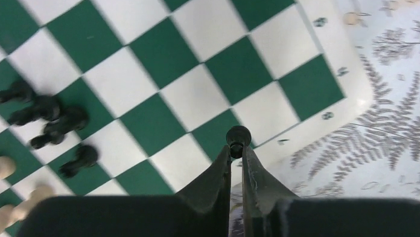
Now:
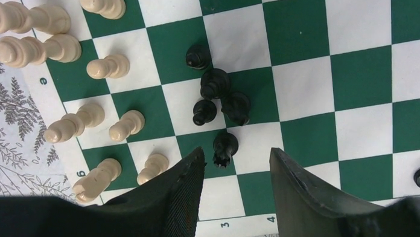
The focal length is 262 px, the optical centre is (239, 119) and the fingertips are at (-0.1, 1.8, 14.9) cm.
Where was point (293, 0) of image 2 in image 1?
[69, 12]
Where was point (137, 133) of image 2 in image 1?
[14, 175]
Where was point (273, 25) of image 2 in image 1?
[65, 39]
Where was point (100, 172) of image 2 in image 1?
out of view
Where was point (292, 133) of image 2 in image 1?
[135, 124]
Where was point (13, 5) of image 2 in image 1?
out of view
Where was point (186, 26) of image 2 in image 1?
out of view
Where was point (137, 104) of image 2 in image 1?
[0, 151]
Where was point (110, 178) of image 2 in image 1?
[3, 224]
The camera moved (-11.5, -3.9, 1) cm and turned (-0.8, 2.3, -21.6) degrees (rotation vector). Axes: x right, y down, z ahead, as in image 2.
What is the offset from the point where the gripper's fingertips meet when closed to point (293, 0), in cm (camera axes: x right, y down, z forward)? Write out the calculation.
Match in image 1: (69, 12)
Lens distortion: small
With the camera's turn undone = (69, 12) rotated by (0.8, -2.3, 21.6) degrees = (107, -54)
Shift in x = 107 − 293 = -186 px
Pixels from centre = 107 − 239 = -132 px
Depth = (focal length × move right − pixels from centre × move ahead) / shift = (262 × (-11.5) − (-132) × 1) / (-186) = (-3013 − (-132)) / (-186) = -2881 / (-186) = 15.5 cm
Right of the camera = (x − centre x) × depth / focal length = (293 − 239) × 15.5 / 262 = 3.2 cm
Down from the camera = (y − centre y) × depth / focal length = (0 − 119) × 15.5 / 262 = -7.0 cm
Offset = (right, down, depth) − fingertips = (3.2, -7.0, 15.5) − (-0.1, 1.8, 14.9) = (3.3, -8.8, 0.6) cm
Between the fingers? no
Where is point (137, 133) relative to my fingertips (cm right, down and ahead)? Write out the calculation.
Match in image 1: (14, 175)
Lens distortion: small
With the camera's turn undone = (14, 175) rotated by (0.8, -2.3, 21.6) degrees = (-9, 81)
Shift in x = -9 − 137 = -146 px
Pixels from centre = -9 − 239 = -248 px
Depth = (focal length × move right − pixels from centre × move ahead) / shift = (262 × (-11.5) − (-248) × 1) / (-146) = (-3013 − (-248)) / (-146) = -2765 / (-146) = 18.9 cm
Right of the camera = (x − centre x) × depth / focal length = (137 − 239) × 18.9 / 262 = -7.4 cm
Down from the camera = (y − centre y) × depth / focal length = (133 − 119) × 18.9 / 262 = 1.0 cm
Offset = (right, down, depth) − fingertips = (-7.4, 1.0, 18.9) − (-0.1, 1.8, 14.9) = (-7.3, -0.8, 4.0) cm
Between the fingers? no
